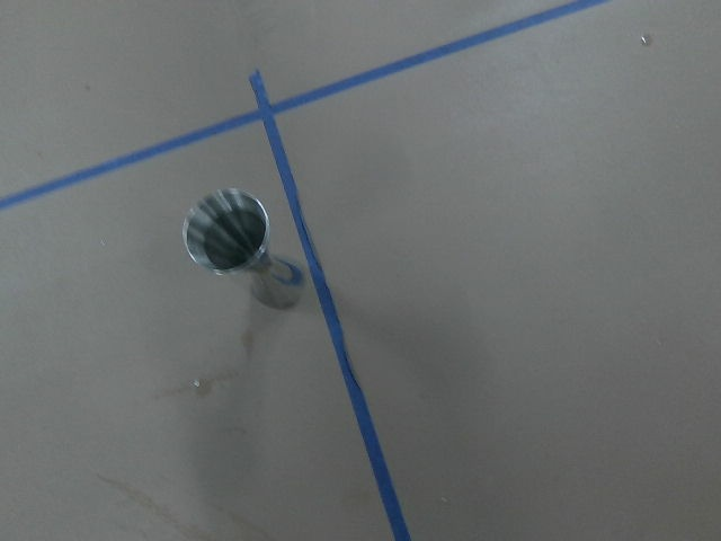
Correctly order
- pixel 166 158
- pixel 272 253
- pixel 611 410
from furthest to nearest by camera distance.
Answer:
1. pixel 166 158
2. pixel 272 253
3. pixel 611 410

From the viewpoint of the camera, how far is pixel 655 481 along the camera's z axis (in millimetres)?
343

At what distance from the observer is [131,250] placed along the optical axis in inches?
16.46

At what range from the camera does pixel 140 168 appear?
436 millimetres

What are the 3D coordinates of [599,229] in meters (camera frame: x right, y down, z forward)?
(0.177, -0.033, 0.389)

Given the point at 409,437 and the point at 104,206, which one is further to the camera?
the point at 104,206

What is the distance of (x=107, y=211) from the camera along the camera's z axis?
1.407 feet

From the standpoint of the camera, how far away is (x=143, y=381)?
15.39 inches

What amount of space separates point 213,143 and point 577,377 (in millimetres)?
335

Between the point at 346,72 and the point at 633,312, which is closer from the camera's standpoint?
the point at 633,312

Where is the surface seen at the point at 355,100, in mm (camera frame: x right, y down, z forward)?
(-5, -143, 435)

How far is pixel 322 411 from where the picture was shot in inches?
14.69

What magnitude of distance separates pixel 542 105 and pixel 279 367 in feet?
0.95

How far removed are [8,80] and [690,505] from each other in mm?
638

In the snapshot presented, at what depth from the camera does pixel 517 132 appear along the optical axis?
16.32 inches

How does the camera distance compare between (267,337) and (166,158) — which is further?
(166,158)

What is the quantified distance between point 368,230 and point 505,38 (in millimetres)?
201

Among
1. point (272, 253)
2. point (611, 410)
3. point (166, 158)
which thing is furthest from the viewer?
point (166, 158)

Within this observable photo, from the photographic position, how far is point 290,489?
0.36 meters

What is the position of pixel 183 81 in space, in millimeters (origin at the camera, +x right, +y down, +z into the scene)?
(-154, -166, 454)

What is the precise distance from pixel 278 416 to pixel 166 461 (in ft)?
0.28

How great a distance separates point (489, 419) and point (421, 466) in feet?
0.18

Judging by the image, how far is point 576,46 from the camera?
1.408 feet
